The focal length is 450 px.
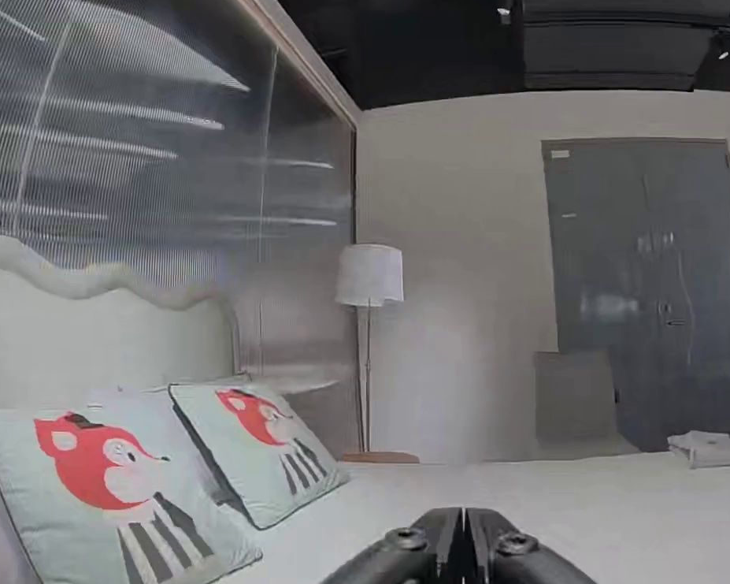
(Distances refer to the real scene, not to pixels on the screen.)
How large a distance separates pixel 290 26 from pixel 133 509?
2.500 meters

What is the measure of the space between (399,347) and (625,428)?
1641 mm

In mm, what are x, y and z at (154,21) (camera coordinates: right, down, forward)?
(-830, -983, 1389)

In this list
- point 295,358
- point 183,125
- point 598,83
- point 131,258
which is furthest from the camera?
point 598,83

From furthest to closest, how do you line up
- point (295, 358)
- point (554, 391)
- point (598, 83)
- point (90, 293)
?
point (598, 83)
point (295, 358)
point (554, 391)
point (90, 293)

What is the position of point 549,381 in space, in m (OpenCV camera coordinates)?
(0.840, 0.415, 1.908)

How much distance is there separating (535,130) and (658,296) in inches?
58.12

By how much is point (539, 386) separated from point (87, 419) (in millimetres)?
1802

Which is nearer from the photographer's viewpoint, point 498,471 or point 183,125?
point 498,471

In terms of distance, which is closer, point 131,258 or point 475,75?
point 131,258

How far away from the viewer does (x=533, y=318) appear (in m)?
2.785

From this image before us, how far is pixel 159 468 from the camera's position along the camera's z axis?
71.8 cm

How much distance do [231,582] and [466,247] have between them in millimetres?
2655

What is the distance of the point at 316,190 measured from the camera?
2750 millimetres

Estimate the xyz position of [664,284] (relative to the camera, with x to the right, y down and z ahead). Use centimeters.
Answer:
(196.8, -8.1, 251.3)

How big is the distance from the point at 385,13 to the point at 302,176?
6.785ft

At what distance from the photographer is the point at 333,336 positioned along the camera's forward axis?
9.105 feet

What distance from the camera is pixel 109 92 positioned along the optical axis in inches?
48.21

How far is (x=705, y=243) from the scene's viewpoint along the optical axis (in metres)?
2.432

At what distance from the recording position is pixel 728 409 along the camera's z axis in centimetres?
224.8

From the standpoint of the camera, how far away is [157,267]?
1431 mm

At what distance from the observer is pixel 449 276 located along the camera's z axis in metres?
3.008

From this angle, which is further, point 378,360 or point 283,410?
point 378,360
